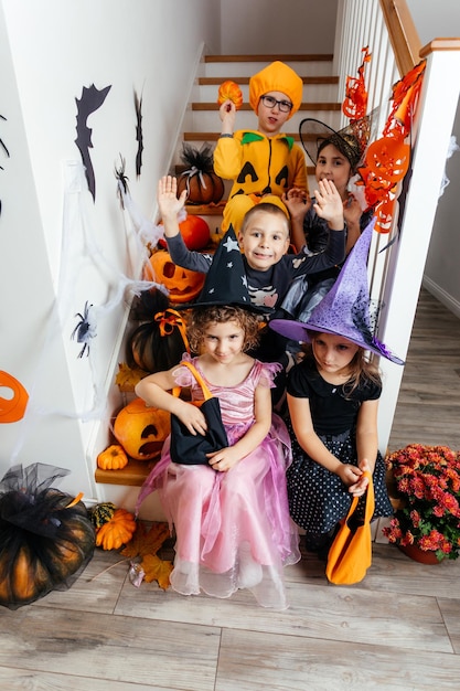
Q: Compute the depth of the yellow knit hat at (x=276, y=84) in camera coordinates.
a: 2.5 meters
b: 8.8 meters
c: 1.3 meters
d: 4.6 meters
A: a
Q: How far does the black decorative bag at (x=199, y=442) lie from the point of view of this shot?
a: 1.0 meters
b: 1.8 meters
A: b
Q: Where along the depth axis is the purple witch hat at (x=343, y=306), counting from the camera?
a: 0.8 meters
b: 1.7 meters
A: b
